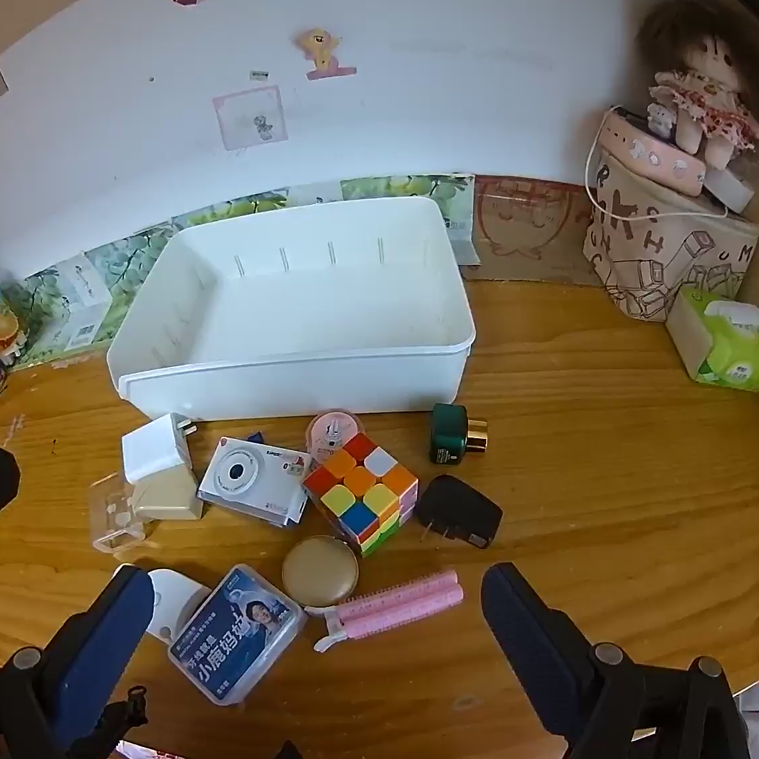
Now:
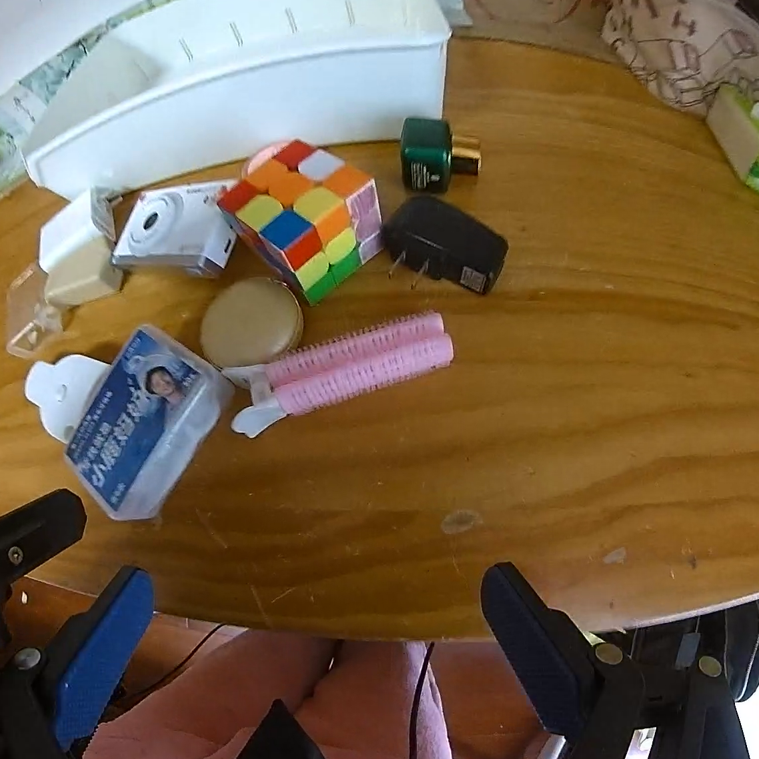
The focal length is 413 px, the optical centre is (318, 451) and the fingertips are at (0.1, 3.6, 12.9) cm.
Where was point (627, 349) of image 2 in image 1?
[584, 571]
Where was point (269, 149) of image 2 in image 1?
[328, 420]
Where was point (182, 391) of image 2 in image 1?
[277, 622]
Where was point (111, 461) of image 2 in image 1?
[216, 664]
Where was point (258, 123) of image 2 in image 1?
[319, 394]
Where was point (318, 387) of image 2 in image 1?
[373, 623]
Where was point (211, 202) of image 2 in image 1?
[290, 470]
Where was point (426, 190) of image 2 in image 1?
[446, 464]
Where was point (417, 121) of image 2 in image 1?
[443, 409]
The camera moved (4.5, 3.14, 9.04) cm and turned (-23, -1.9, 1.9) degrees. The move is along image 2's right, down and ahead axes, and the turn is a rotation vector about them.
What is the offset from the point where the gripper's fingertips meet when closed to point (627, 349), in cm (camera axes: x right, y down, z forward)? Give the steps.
Same point in image 1: (584, 571)
Lens distortion: too large to triangulate
Depth by eye ≈ 16.2 cm
Right of the camera ≈ 15.8 cm
Down from the camera ≈ -5.2 cm
From the fingertips = (right, down, depth) - fingertips = (15.8, -5.2, 16.2) - (0.1, 3.6, 12.9) = (15.7, -8.8, 3.3) cm
Between the fingers? no
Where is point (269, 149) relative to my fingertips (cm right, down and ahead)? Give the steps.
Same point in image 1: (328, 420)
Lens distortion: too large to triangulate
Depth by eye ≈ 20.4 cm
Right of the camera ≈ -3.1 cm
Down from the camera ≈ -18.8 cm
From the fingertips = (right, down, depth) - fingertips = (-3.1, -18.8, 20.4) - (0.1, 3.6, 12.9) = (-3.2, -22.4, 7.5) cm
Between the fingers? no
